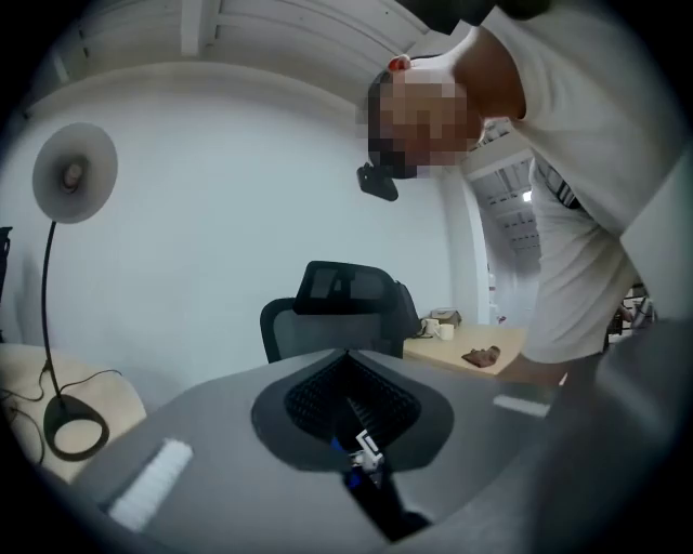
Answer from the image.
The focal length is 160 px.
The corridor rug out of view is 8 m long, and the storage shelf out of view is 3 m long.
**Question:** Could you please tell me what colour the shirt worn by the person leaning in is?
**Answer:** The person's shirt is white.

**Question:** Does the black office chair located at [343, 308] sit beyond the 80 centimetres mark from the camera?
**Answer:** No.

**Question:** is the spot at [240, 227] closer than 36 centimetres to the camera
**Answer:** No.

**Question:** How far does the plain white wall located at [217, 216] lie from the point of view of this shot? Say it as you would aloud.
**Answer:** Sixty-four centimetres.

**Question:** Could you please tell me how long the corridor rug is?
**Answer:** 8 m

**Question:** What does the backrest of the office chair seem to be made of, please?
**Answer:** Mesh fabric and plastic

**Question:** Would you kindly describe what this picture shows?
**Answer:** A fisheye view of a white-walled room shows a person in a white shirt leaning over a grey surface, with a black office chair, a standing lamp on a round-edged table and a wooden table holding cups in the background.

